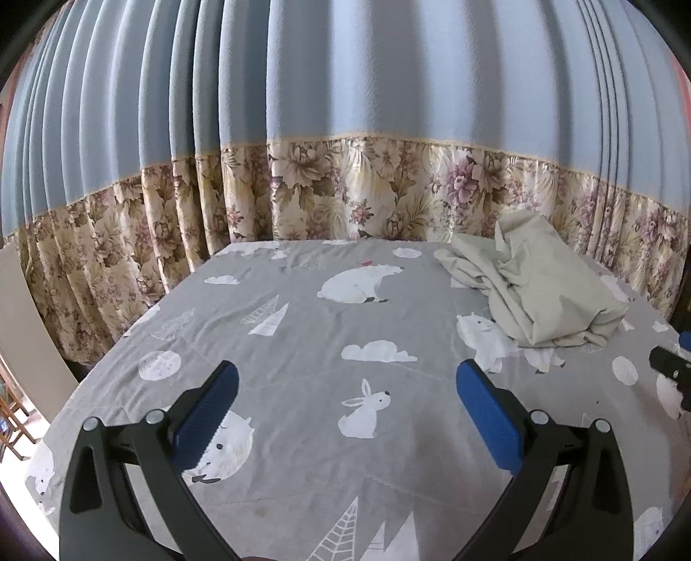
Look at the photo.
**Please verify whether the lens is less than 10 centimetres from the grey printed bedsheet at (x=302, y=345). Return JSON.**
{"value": false}

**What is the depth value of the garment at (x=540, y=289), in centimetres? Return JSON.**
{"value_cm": 25.9}

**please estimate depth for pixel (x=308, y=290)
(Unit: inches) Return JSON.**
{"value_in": 15.9}

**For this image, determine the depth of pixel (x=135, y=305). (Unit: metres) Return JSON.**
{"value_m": 0.857}

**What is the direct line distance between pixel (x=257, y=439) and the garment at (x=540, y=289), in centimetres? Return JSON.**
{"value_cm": 34.0}

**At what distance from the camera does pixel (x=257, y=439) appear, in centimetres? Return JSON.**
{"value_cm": 18.3}

